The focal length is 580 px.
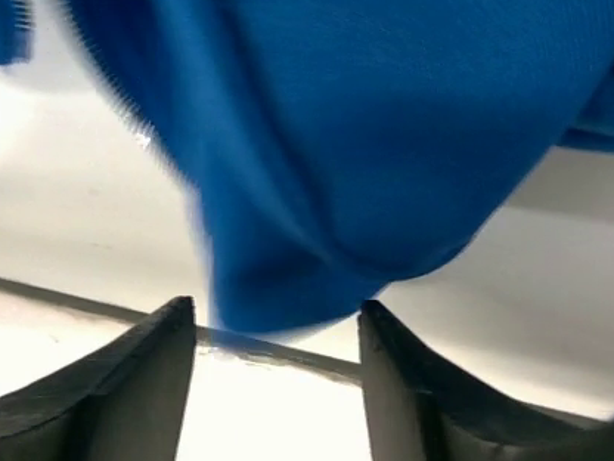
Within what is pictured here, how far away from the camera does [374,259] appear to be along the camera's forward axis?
0.441 ft

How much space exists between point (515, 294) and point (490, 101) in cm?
10.2

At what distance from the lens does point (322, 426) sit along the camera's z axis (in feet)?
0.873

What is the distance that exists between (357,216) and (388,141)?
0.78 inches

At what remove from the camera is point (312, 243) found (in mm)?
134

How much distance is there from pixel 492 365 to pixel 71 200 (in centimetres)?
19.1

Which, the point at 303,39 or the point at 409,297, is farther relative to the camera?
the point at 409,297

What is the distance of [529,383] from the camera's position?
0.208 m

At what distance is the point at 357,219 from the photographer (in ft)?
0.428

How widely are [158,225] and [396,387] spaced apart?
17.0cm

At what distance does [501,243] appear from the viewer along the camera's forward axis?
18.3 cm

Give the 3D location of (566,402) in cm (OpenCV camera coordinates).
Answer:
(9.5, 6.3, 20.6)

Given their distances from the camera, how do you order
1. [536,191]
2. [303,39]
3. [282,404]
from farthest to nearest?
[282,404] > [536,191] > [303,39]

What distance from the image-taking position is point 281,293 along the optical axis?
0.153 meters

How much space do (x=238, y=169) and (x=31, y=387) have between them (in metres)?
0.063

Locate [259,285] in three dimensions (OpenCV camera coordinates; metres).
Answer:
(-0.013, 0.014, 0.151)

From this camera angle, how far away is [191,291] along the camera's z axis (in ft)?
0.834

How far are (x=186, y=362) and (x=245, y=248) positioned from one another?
0.102 feet

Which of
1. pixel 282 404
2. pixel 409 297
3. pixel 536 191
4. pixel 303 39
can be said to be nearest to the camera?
pixel 303 39

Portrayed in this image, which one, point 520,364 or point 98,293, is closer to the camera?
point 520,364

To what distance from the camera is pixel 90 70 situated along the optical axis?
0.684ft

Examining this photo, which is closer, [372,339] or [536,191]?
[372,339]

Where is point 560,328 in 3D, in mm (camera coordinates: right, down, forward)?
(86, 33, 192)
